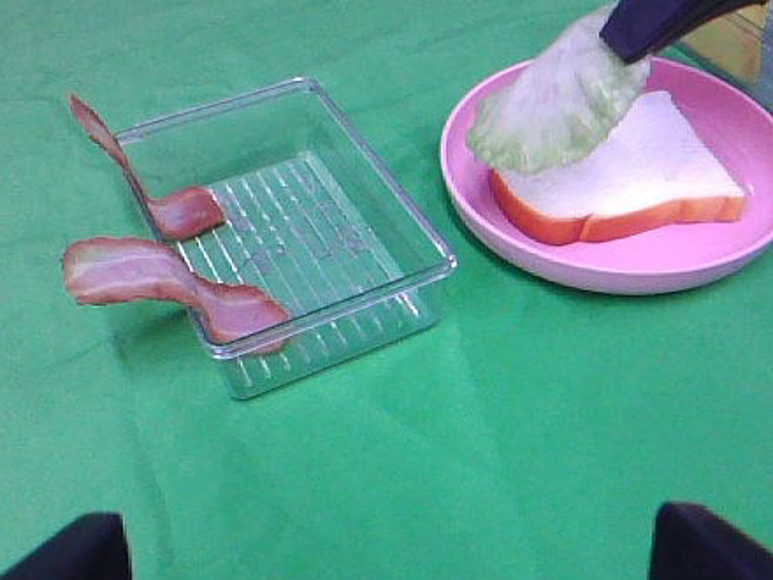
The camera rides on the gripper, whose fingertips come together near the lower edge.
(1) Which is in closer range of the fingertips, the bread seen at x=654, y=176 or the bacon seen at x=106, y=269?
A: the bacon
B: the bread
Solution: A
